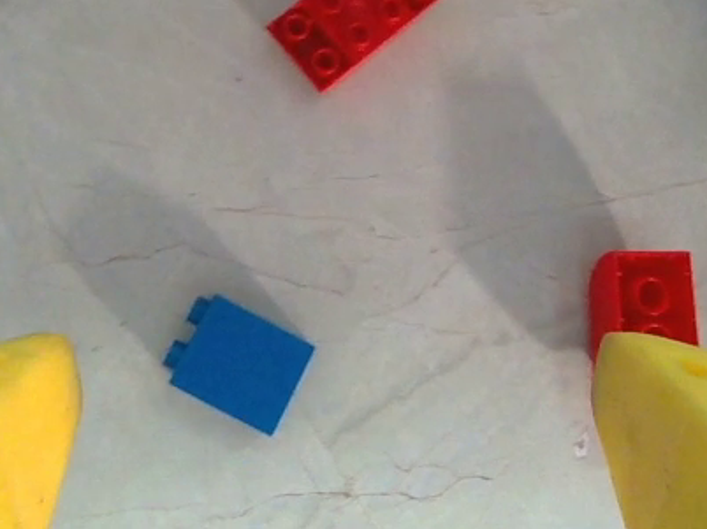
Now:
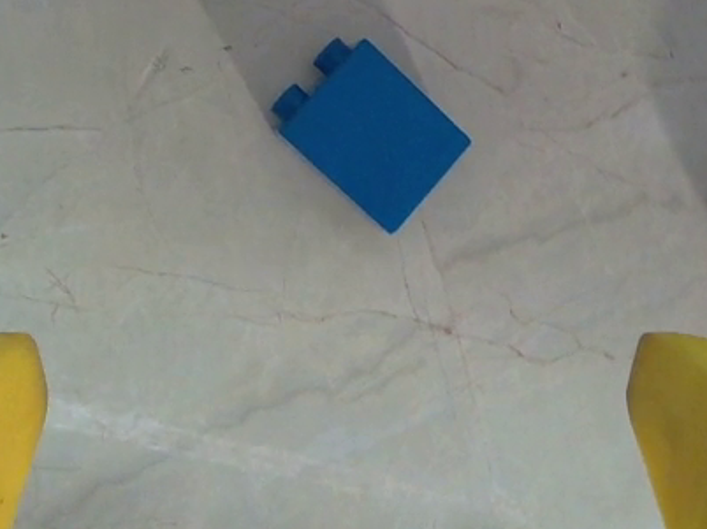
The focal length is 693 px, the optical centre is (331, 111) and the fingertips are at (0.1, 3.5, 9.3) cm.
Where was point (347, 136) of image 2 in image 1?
[219, 371]
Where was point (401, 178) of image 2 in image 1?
[268, 390]
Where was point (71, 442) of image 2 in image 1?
out of view
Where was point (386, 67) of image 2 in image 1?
[234, 310]
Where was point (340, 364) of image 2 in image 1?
out of view
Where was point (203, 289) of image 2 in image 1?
[144, 515]
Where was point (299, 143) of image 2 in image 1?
[187, 385]
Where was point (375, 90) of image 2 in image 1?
[232, 331]
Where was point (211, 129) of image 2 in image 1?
[124, 388]
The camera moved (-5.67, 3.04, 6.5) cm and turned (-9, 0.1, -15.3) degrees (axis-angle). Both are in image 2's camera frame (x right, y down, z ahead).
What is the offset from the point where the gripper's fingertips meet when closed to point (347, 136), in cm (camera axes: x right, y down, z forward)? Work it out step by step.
In image 1: (219, 371)
Lens distortion: small
Without the rotation = (219, 371) rotated by (9, -0.1, 15.3) degrees = (174, 217)
Disparity in x = 174 − 347 = -173 px
Pixels from centre = 174 − 331 = -157 px
Depth = (focal length × move right − pixels from centre × move ahead) ÷ disparity = (693 × (-5.67) − (-157) × 6.5) ÷ (-173) = (-3929.31 − (-1020.5)) ÷ (-173) = -2908.81 ÷ (-173) = 16.8 cm
Right of the camera = (x − centre x) × depth ÷ focal length = (347 − 331) × 16.8 ÷ 693 = 0.4 cm
Down from the camera = (y − centre y) × depth ÷ focal length = (136 − 111) × 16.8 ÷ 693 = 0.6 cm
From the fingertips = (right, down, depth) − fingertips = (0.4, 0.6, 16.8) − (0.1, 3.5, 9.3) = (0.3, -2.9, 7.5) cm
Between the fingers? no
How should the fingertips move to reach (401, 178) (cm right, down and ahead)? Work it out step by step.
In image 1: (268, 390)
Lens distortion: small
Without the rotation = (268, 390) rotated by (9, -0.1, 15.3) degrees = (216, 246)
Disparity in x = 216 − 401 = -185 px
Pixels from centre = 216 − 331 = -115 px
Depth = (focal length × move right − pixels from centre × move ahead) ÷ disparity = (693 × (-5.67) − (-115) × 6.5) ÷ (-185) = (-3929.31 − (-747.5)) ÷ (-185) = -3181.81 ÷ (-185) = 17.2 cm
Right of the camera = (x − centre x) × depth ÷ focal length = (401 − 331) × 17.2 ÷ 693 = 1.7 cm
Down from the camera = (y − centre y) × depth ÷ focal length = (178 − 111) × 17.2 ÷ 693 = 1.7 cm
From the fingertips = (right, down, depth) − fingertips = (1.7, 1.7, 17.2) − (0.1, 3.5, 9.3) = (1.6, -1.8, 7.9) cm
Between the fingers? no
